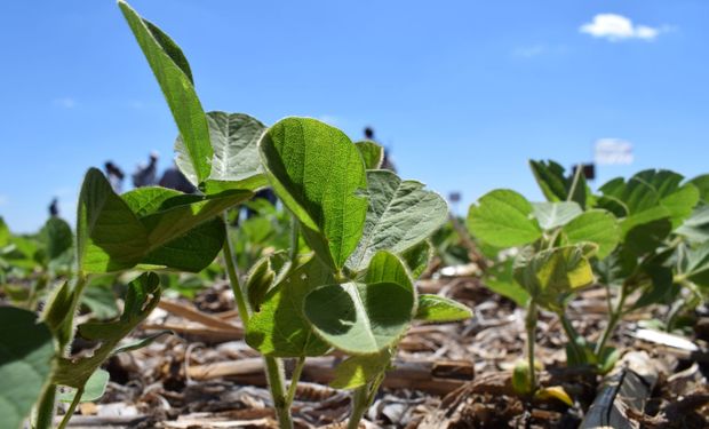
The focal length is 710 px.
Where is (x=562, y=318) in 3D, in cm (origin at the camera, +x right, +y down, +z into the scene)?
(35, 18, 121)

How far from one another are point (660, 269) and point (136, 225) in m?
1.01

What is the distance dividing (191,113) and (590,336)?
5.98 ft

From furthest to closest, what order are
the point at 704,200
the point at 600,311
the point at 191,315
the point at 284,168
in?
the point at 600,311, the point at 191,315, the point at 704,200, the point at 284,168

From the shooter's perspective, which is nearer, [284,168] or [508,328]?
[284,168]

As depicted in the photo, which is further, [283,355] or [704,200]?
[704,200]

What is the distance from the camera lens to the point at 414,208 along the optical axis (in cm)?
64

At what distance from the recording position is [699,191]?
130cm

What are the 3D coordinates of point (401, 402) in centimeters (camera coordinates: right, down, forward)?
(9, 34, 129)

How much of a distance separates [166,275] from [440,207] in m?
2.14

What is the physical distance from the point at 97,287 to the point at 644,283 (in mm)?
1577

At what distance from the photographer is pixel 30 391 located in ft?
1.17

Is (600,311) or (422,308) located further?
(600,311)

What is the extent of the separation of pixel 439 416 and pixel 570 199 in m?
0.42

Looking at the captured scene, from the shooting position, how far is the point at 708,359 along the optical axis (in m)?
1.45

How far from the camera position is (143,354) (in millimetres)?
1943

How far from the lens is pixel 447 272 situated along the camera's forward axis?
126 inches

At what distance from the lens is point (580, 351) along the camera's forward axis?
1255 mm

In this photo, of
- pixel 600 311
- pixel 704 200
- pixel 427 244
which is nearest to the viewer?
pixel 427 244

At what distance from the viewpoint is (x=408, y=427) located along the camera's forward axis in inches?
44.8

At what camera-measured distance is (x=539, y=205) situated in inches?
42.4

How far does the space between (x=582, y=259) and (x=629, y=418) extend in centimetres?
28

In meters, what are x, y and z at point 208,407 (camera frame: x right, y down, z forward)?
(-0.29, 0.38, 1.40)
